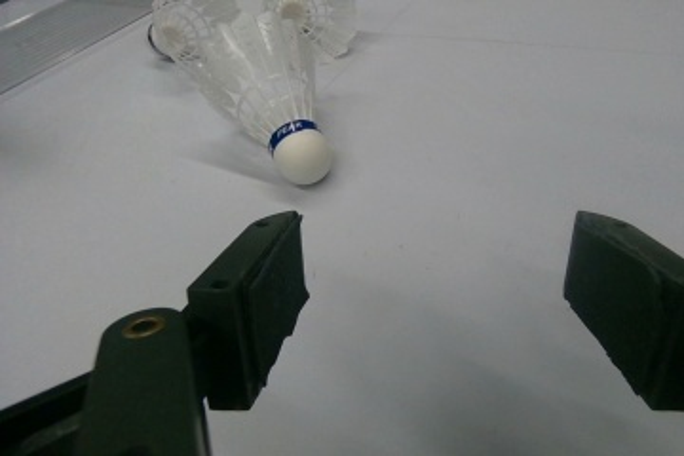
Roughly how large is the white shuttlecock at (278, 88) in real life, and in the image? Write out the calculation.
Physical span ≈ 6.9 cm
Edge pixels: (216, 26), (319, 130)
Apparent span = √((319 - 216)² + (130 - 26)²) = 146 px
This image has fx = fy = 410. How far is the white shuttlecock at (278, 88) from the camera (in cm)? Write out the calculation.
Distance from the camera = focal length · physical span / apparent span = 410 · 6.9 / 146 = 19.4 cm
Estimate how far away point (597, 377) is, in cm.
12.0
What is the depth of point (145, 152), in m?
0.232
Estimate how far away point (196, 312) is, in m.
0.066
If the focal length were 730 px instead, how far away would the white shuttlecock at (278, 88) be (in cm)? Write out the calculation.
Distance from the camera = focal length · physical span / apparent span = 730 · 6.9 / 146 = 34.5 cm
